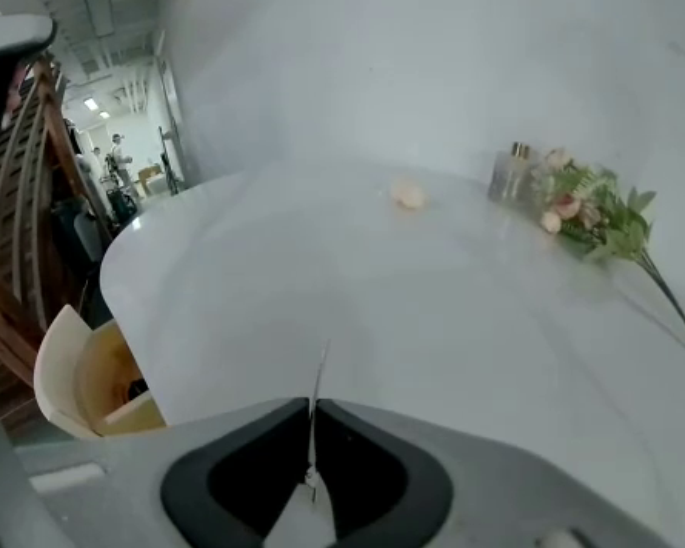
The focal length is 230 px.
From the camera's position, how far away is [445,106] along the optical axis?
0.38 metres

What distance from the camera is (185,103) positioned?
1.61m

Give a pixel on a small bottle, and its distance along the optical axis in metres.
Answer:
[511,174], 0.302 metres

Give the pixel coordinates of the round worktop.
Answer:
[444,336]

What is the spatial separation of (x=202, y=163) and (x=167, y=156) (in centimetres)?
181.8

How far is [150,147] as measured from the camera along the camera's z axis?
9.356 feet

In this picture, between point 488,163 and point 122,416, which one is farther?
point 488,163

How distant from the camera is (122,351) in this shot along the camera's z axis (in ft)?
1.06

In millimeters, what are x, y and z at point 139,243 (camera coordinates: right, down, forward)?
(-307, -50, 276)

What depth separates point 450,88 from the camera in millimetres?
356

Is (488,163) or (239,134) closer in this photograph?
(488,163)

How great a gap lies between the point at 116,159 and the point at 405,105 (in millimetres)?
4523

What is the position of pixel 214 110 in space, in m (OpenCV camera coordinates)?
(-0.787, -1.071, 1.183)

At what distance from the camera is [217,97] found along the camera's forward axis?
3.538ft

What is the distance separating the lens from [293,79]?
2.039 ft

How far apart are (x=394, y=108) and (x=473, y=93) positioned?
0.581 feet

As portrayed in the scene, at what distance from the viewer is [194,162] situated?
2.19 metres

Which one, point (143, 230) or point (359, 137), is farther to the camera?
point (359, 137)

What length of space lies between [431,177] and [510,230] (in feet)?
0.67
